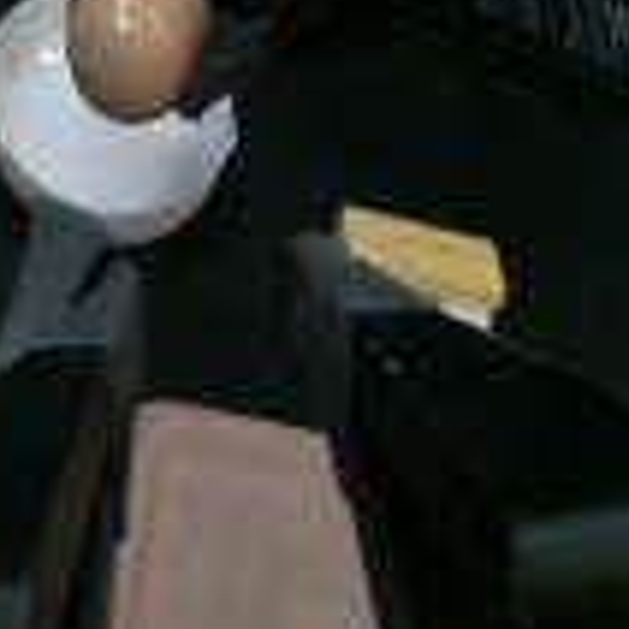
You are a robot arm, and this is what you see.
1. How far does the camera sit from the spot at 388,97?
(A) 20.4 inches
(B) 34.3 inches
A
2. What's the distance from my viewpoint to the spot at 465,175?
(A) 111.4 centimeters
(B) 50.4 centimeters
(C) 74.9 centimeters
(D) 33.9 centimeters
B
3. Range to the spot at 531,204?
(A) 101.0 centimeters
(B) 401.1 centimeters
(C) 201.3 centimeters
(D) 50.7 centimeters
D
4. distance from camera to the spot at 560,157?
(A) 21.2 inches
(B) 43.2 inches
A
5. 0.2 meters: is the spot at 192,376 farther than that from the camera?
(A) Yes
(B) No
A
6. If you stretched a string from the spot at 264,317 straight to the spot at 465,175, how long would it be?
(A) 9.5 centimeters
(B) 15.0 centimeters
B
